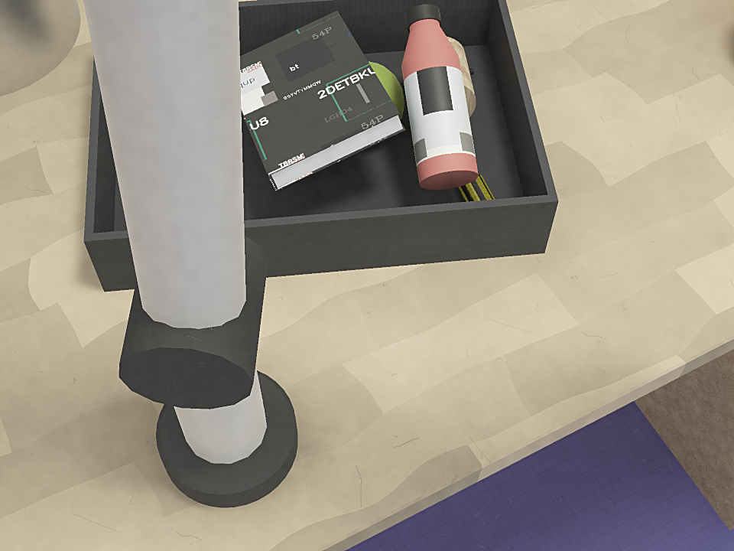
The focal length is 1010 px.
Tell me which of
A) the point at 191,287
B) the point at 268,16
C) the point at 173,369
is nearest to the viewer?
the point at 191,287

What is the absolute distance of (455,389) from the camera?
0.810 m

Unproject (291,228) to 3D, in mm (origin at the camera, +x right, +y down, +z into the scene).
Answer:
(-60, -38, 811)

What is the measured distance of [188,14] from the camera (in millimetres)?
379

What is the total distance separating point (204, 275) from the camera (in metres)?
0.530

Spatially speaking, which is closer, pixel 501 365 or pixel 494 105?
pixel 501 365

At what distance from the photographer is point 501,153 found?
0.939m

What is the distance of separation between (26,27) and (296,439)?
0.472 meters

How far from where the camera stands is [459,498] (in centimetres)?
172.5

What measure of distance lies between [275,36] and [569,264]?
1.175 ft

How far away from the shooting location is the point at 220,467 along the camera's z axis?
0.736 meters

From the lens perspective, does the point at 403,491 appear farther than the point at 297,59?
No

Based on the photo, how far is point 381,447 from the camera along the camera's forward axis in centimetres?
78.3

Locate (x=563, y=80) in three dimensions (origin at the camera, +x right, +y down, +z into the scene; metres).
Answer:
(0.193, -0.191, 0.993)

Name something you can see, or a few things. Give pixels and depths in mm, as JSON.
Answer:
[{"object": "bottle", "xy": [436, 103], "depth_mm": 834}]

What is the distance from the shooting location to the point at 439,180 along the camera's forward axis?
84.3 cm

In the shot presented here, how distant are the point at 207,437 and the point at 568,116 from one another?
48.3 cm

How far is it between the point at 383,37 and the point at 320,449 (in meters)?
0.426
